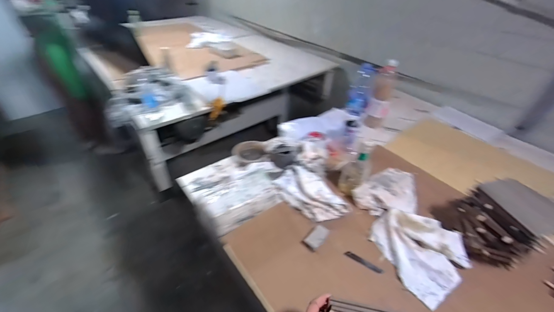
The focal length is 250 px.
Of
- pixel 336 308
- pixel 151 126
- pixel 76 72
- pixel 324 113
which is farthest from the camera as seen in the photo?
pixel 76 72

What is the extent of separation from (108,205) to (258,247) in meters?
1.86

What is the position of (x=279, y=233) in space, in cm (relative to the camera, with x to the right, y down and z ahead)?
(0.7, 22.8, 73.1)

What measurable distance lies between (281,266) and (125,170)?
6.053ft

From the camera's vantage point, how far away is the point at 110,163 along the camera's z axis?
202.2 centimetres

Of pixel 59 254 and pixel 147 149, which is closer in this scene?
pixel 147 149

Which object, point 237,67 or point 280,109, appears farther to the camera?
point 280,109

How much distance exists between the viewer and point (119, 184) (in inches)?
80.46

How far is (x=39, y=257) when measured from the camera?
1683 mm

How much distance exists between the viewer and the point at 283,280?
70.1cm

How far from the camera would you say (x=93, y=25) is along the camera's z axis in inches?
78.76

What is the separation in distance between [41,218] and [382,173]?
2.31 meters

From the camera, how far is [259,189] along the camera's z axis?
72.1cm

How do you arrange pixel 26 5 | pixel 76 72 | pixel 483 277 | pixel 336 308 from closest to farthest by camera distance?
pixel 336 308
pixel 483 277
pixel 26 5
pixel 76 72

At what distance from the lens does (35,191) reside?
5.978 ft

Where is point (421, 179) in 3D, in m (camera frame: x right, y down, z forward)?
(0.537, 0.089, 0.924)

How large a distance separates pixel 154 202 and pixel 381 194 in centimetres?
192.0

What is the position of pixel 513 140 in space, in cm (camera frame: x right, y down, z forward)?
(115.8, -7.4, 121.1)

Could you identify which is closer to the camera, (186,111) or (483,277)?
(483,277)

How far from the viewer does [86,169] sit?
79.58 inches

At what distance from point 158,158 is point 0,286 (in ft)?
4.41

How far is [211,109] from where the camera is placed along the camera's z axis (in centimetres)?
124.3

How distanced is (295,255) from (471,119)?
4.014 feet
